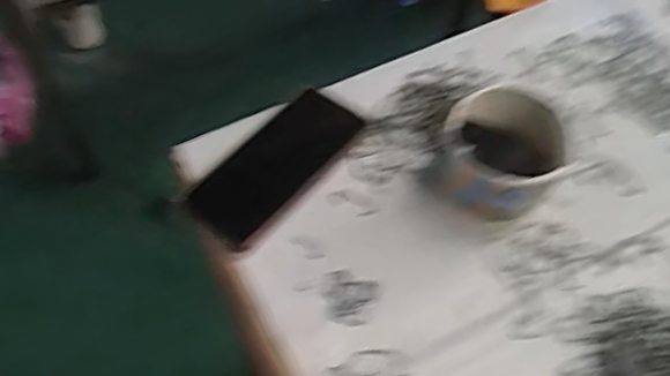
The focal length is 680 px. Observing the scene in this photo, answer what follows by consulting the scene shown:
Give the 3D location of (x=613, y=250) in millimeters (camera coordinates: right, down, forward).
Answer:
(224, 51, 545)

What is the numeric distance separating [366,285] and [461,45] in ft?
0.89

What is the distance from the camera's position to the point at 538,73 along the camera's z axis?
647 mm

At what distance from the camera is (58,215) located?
1562 mm

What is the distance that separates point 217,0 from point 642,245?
1.50 m

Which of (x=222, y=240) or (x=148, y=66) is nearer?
(x=222, y=240)

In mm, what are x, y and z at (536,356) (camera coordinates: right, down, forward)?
(147, 124, 496)

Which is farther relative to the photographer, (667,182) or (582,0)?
(582,0)

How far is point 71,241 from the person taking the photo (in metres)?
1.56

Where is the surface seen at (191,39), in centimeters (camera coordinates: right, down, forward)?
(-37.7, -38.9, 177.9)

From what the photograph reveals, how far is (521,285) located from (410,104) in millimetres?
194

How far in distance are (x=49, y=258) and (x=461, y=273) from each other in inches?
50.30

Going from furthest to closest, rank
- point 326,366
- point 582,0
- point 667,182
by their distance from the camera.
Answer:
point 582,0
point 667,182
point 326,366

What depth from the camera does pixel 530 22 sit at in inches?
26.67

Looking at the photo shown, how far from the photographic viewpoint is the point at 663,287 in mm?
526

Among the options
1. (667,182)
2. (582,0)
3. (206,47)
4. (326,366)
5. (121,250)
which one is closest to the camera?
(326,366)

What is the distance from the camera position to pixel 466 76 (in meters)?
0.64

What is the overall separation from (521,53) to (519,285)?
245 millimetres

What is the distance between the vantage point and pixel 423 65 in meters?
0.64

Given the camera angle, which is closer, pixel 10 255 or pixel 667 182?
pixel 667 182

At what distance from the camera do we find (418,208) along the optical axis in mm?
562

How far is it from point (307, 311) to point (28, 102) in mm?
1242

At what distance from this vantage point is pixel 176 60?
1.71 metres
